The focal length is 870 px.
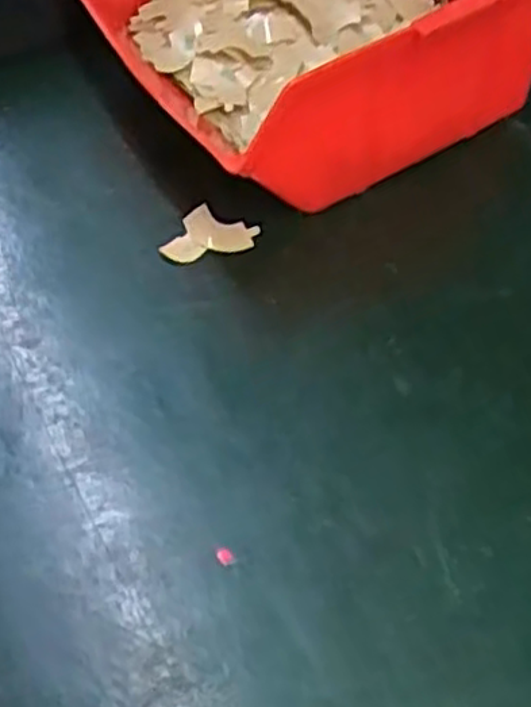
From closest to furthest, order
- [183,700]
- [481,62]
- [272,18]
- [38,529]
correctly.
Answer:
1. [183,700]
2. [38,529]
3. [481,62]
4. [272,18]

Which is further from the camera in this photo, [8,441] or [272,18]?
[272,18]

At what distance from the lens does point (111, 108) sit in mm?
309

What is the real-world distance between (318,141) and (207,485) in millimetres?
104

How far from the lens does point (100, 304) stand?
0.872ft

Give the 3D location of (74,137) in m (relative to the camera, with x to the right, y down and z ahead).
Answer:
(-0.067, -0.076, 0.302)

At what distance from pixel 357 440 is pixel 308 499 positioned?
0.074 ft

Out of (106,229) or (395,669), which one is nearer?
(395,669)

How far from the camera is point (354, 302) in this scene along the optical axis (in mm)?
270

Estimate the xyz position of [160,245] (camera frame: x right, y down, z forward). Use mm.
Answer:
(-34, -35, 279)

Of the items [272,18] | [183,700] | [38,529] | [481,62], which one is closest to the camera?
[183,700]

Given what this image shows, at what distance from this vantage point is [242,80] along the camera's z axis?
29.0 centimetres

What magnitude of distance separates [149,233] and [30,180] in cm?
4.8

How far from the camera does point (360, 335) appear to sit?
262 millimetres

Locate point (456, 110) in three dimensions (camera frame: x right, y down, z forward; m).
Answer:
(0.061, -0.078, 0.276)

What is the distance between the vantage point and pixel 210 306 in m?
0.27

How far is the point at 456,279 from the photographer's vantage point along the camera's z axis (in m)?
0.28

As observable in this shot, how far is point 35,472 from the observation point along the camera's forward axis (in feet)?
0.78

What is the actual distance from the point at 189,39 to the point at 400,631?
20.0cm

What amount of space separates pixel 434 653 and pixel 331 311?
103mm

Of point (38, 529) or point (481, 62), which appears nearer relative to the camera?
point (38, 529)

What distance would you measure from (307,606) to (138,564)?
4.4 cm

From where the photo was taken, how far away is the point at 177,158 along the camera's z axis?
293 mm
